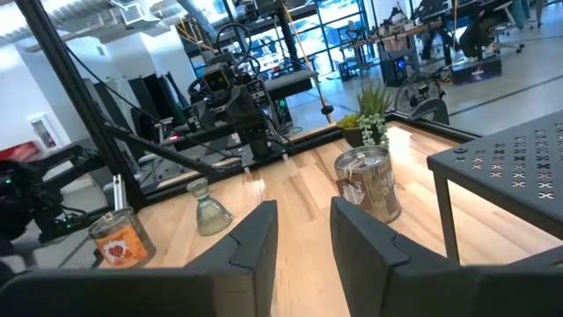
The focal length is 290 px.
Input: I'd like to know how much farther the surface at <36, 59> is than the surface at <317, 190> from where the camera is.
Output: About 403.6 centimeters.
Input: I'd like to know how much farther the surface at <369, 204> is than the surface at <439, 287> from where the camera is.
Output: About 32.6 centimeters.
Input: I'd like to know how much farther the surface at <318, 23> is than the surface at <500, 158> from where the camera is.
Output: About 414.6 centimeters.
Input: What's the as-the-crow-flies distance from the surface at <500, 158> to the surface at <317, 190>?
Output: About 35.9 centimeters.
Input: How far from the camera would you say the surface at <362, 57> is?
Output: About 478.9 centimeters.
Input: In the actual world, the surface at <369, 204> is how far from the surface at <36, 59>?
Output: About 608.7 centimeters.
Input: How far apart, point to point, are the surface at <318, 23> and the surface at <362, 57>?
Output: About 98.9 centimeters.
